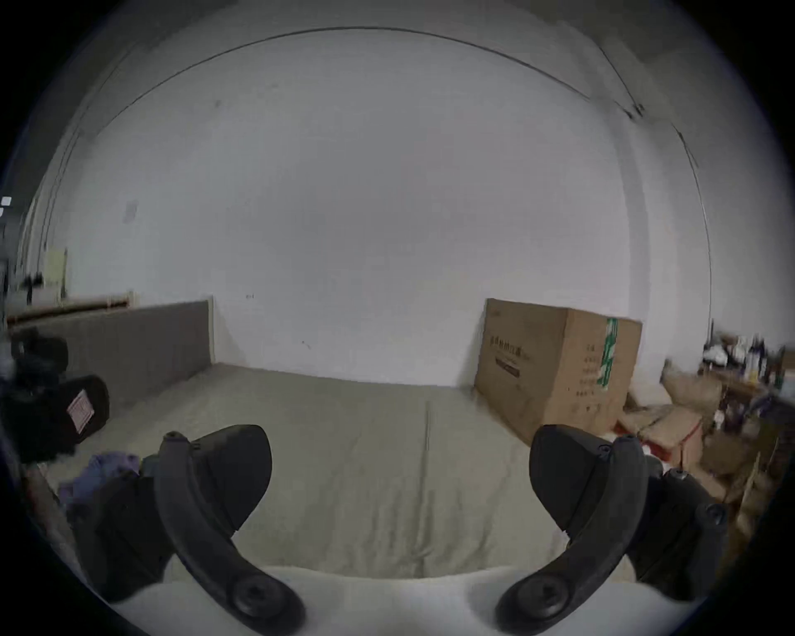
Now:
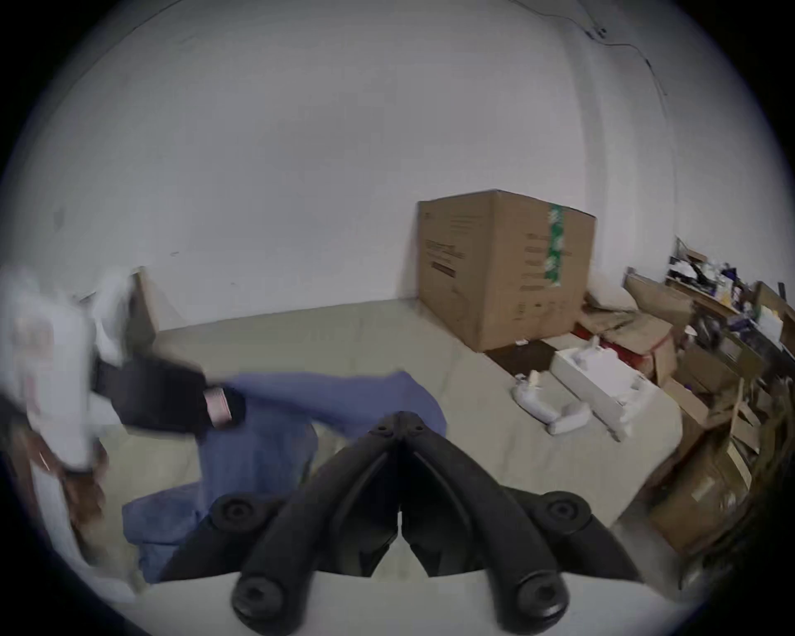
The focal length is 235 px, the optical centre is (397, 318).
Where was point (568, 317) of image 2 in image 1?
[612, 417]
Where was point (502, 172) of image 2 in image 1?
[561, 274]
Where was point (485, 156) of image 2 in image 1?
[549, 259]
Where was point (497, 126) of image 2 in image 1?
[560, 229]
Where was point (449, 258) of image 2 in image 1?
[516, 360]
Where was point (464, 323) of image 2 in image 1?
[522, 420]
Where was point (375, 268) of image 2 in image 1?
[441, 356]
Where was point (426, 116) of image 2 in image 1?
[502, 217]
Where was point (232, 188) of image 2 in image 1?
[320, 253]
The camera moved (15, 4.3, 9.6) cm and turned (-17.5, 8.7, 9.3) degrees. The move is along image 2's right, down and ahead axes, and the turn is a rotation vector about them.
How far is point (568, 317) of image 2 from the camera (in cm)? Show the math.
Match in image 1: (612, 417)
Lens distortion: too large to triangulate
Depth by eye ≈ 78.2 cm
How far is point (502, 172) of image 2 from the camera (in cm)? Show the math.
Match in image 1: (561, 274)
Lens distortion: too large to triangulate
Depth by eye ≈ 108.2 cm
